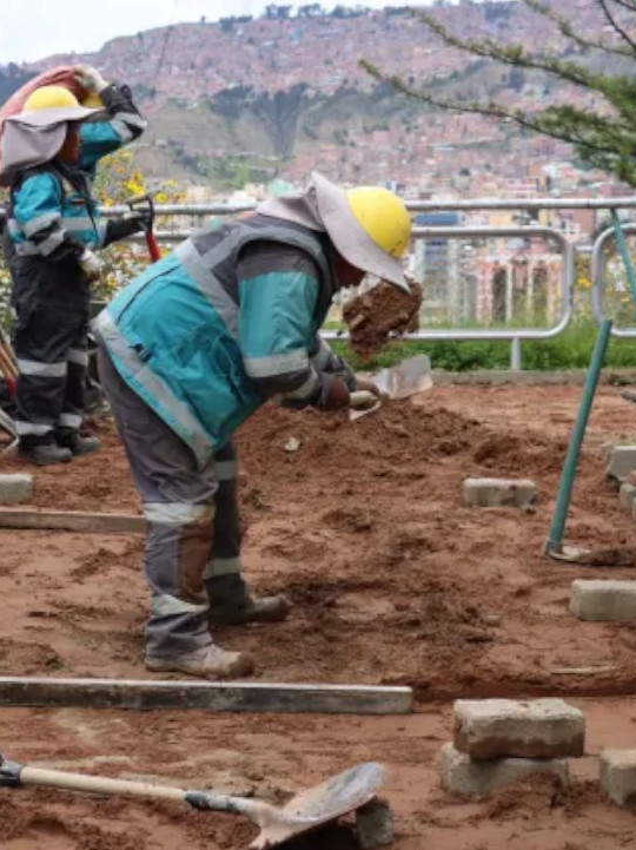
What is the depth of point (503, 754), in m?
5.047
